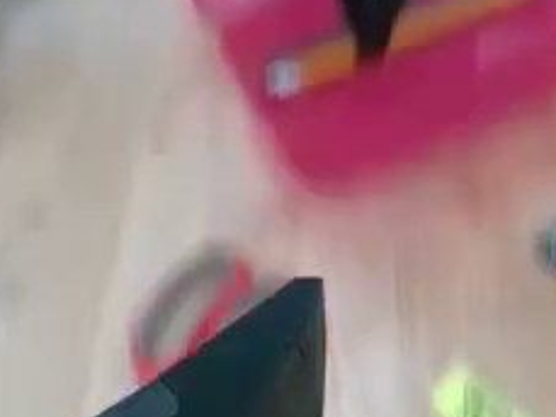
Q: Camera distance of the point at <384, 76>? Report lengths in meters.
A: Around 0.447 m
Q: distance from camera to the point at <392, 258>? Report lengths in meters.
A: Around 0.367 m
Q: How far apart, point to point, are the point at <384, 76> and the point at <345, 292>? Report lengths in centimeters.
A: Around 14.6 cm
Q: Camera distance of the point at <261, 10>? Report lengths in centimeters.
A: Around 46.0 cm
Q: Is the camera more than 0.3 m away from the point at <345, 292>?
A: Yes
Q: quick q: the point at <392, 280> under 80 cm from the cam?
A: Yes
